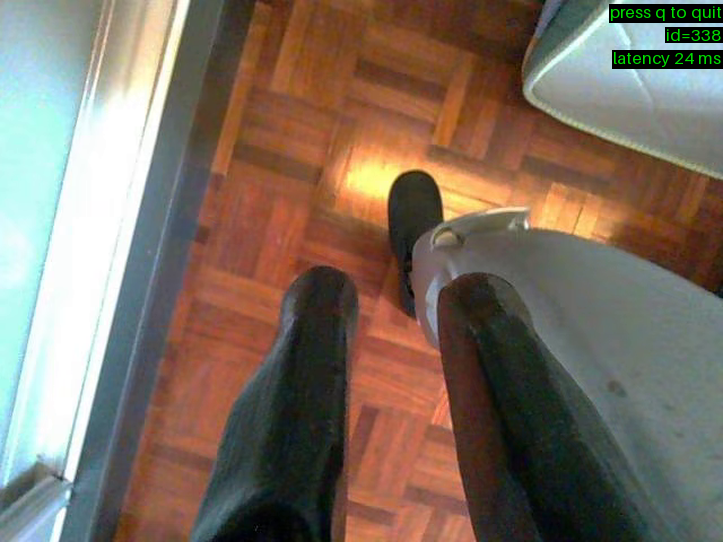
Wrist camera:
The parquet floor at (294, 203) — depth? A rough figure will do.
0.60 m.
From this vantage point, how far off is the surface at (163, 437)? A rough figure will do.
It's roughly 0.64 m from the lens.
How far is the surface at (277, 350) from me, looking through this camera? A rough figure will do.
The camera is 0.07 m from the surface at (277, 350).
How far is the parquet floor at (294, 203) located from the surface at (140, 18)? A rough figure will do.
I get 0.26 m.
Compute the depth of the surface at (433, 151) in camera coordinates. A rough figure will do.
The surface at (433, 151) sits about 0.59 m away.
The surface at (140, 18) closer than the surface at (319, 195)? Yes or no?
Yes.
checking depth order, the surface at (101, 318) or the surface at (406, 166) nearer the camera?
The surface at (101, 318), it seems.
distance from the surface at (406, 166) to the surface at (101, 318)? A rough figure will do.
That's roughly 0.40 m.
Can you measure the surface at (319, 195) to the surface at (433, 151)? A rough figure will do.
approx 0.16 m
